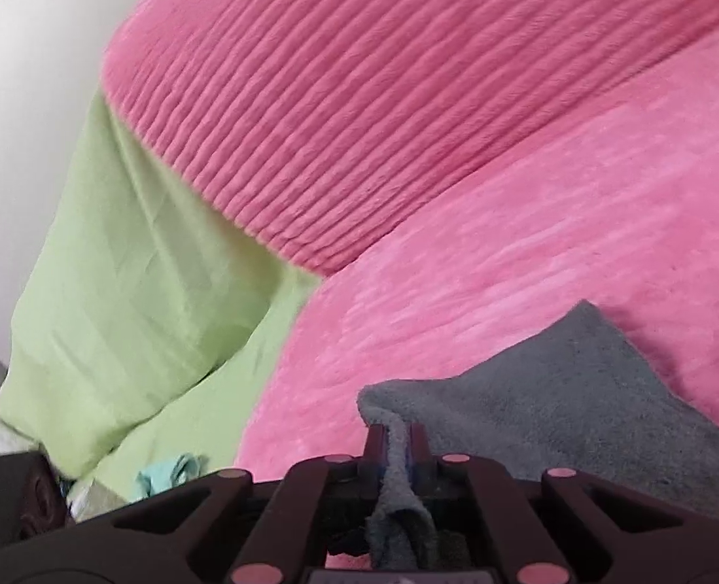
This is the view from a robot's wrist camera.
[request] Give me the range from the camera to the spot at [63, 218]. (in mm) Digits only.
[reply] 718
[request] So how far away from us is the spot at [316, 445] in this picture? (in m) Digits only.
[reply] 0.343
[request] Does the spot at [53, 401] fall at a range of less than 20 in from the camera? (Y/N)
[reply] N
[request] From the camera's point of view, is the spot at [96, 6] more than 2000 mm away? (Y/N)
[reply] N
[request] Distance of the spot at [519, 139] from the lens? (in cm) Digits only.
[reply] 43.3
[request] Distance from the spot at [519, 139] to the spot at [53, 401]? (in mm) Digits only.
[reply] 1249
